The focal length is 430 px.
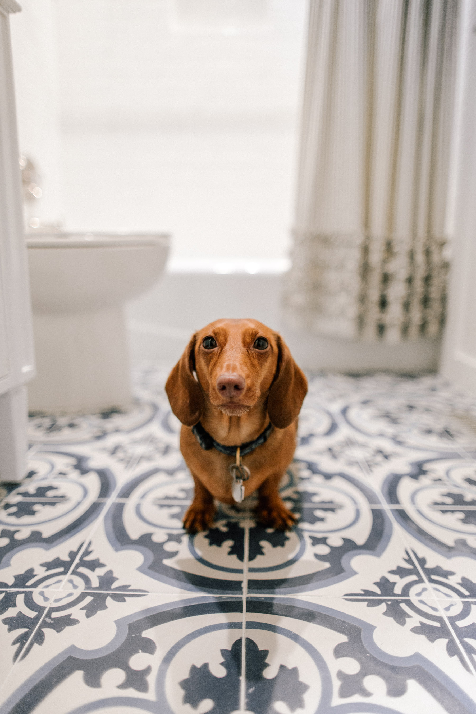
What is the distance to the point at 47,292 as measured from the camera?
1.16 m

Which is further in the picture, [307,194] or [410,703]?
[307,194]

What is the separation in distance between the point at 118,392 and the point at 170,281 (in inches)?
25.4

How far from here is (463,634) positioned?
54cm

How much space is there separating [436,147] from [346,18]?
0.53 metres

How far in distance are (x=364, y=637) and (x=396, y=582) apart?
122mm

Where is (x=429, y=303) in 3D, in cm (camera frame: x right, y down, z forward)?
(72, -20, 163)

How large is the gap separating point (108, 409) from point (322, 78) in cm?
135

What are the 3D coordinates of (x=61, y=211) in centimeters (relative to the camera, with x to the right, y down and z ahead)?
(-89, -74, 220)

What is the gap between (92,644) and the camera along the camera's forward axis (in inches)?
20.6

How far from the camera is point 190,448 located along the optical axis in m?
0.72

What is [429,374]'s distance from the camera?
68.8 inches

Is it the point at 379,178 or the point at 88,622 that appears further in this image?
the point at 379,178

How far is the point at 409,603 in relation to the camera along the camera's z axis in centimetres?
59

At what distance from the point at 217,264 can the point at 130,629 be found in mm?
1795

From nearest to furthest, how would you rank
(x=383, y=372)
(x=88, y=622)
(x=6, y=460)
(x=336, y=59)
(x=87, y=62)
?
1. (x=88, y=622)
2. (x=6, y=460)
3. (x=336, y=59)
4. (x=383, y=372)
5. (x=87, y=62)

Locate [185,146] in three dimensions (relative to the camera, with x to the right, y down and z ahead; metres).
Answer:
(-0.27, -1.09, 2.26)

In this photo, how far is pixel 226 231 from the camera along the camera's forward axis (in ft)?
7.75

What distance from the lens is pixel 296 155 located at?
2.18 m

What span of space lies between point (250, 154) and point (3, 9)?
1.64 m

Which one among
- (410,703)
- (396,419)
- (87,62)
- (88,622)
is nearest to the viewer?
(410,703)

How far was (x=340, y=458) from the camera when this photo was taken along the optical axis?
3.40 ft

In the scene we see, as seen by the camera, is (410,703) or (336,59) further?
(336,59)
